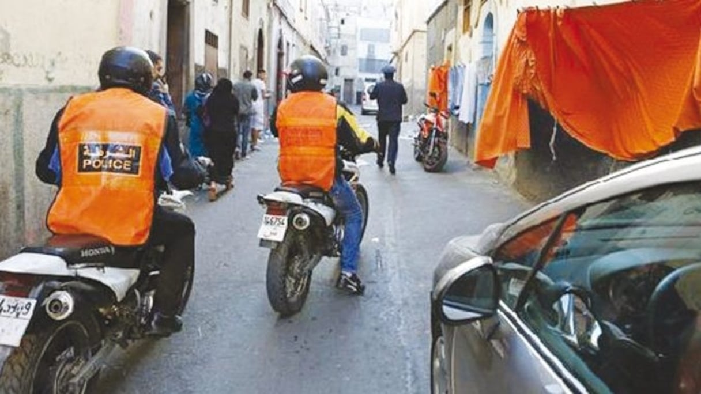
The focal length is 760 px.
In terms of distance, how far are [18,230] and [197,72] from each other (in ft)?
23.2

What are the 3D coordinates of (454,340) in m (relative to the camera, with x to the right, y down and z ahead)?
(0.35, 0.48, 2.55)

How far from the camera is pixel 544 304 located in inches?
81.6

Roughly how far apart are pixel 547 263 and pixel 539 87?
4.76m

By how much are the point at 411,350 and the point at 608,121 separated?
2921mm

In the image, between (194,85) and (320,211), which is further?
(194,85)

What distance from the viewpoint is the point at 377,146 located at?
17.9ft

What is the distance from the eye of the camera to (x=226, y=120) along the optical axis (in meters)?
10.1

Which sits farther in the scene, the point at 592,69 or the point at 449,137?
the point at 449,137

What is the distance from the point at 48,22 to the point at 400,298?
11.9 ft

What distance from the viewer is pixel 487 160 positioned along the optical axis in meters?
7.07

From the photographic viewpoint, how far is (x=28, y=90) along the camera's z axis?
5.94 m

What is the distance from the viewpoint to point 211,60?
13.9 m

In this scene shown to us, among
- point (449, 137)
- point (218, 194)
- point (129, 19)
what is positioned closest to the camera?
point (129, 19)

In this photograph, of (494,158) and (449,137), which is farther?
(449,137)

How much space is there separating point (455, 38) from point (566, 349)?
16453mm

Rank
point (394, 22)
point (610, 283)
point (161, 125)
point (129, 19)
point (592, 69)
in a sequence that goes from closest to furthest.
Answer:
1. point (610, 283)
2. point (161, 125)
3. point (592, 69)
4. point (129, 19)
5. point (394, 22)

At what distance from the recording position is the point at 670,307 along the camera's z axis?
1.66m

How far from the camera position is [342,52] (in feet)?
234

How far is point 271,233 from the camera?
15.2ft

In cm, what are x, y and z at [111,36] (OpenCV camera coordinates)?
(-243, -164, 776)

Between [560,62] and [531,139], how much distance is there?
2654 mm

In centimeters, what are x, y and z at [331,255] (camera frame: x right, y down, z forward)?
(-13, 42, 542)
